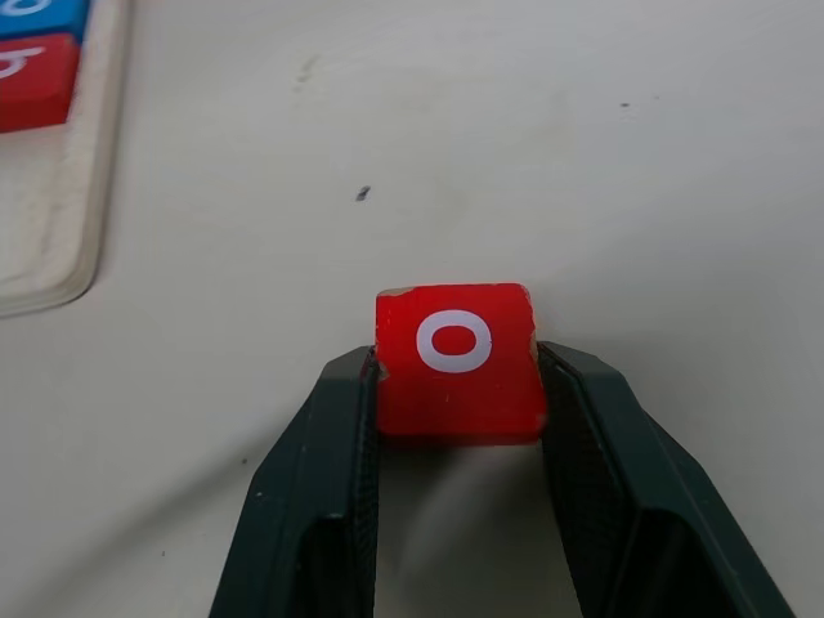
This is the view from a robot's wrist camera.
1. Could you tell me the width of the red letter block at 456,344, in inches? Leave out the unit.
1.1
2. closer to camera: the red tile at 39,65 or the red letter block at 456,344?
red letter block
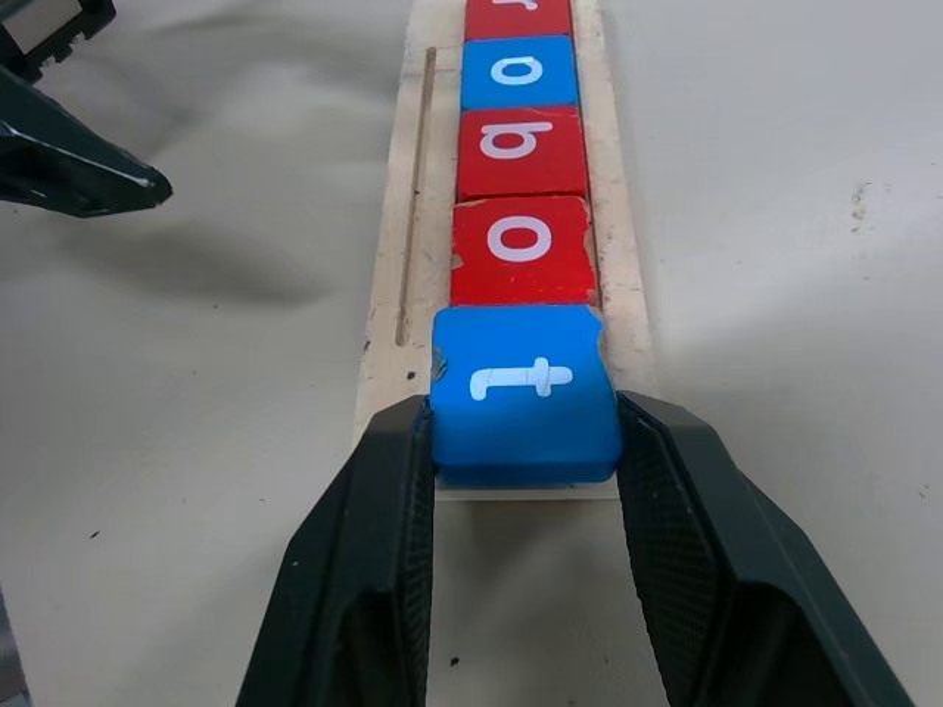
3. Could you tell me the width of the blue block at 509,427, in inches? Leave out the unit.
1.2
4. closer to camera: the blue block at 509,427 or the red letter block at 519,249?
blue block
